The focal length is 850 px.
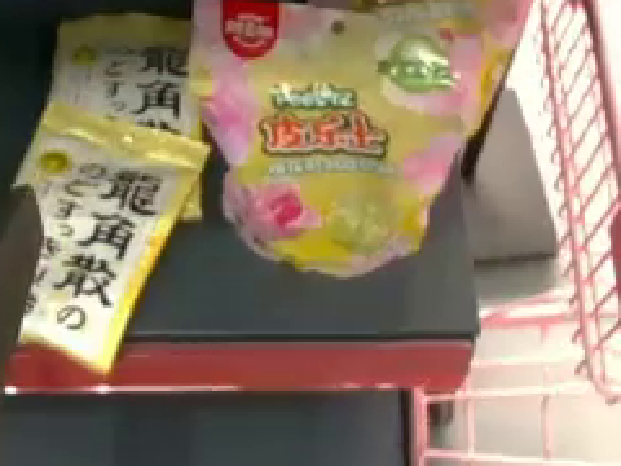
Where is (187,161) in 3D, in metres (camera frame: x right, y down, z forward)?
(-0.092, -0.052, 0.625)

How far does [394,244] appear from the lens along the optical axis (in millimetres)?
592

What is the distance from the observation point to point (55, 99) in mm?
647

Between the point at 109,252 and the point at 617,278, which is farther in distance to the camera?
the point at 109,252

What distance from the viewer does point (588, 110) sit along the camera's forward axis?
51.1 centimetres

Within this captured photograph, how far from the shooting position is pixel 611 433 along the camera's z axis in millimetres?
1077

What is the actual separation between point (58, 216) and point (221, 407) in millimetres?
417

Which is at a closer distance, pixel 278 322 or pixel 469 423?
pixel 278 322

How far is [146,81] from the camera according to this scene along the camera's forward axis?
0.66 meters

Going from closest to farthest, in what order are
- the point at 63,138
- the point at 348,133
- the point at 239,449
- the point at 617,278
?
the point at 617,278
the point at 348,133
the point at 63,138
the point at 239,449

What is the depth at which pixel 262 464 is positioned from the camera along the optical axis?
3.021ft

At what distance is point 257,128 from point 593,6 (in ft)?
0.69

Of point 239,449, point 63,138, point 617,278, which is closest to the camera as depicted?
point 617,278

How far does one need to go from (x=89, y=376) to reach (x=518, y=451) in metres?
0.65

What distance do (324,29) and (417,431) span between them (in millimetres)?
565

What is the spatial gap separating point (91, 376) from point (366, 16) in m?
0.31

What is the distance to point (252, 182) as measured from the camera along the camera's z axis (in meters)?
0.55

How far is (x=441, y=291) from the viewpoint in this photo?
60.9cm

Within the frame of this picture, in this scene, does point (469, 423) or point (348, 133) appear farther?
point (469, 423)

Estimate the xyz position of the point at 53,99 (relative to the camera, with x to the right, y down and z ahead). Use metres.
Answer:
(-0.199, -0.102, 0.647)

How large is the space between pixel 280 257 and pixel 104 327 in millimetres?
131

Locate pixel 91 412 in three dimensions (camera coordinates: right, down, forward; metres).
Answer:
(-0.245, 0.201, 0.936)

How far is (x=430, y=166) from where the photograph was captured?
53.7 cm
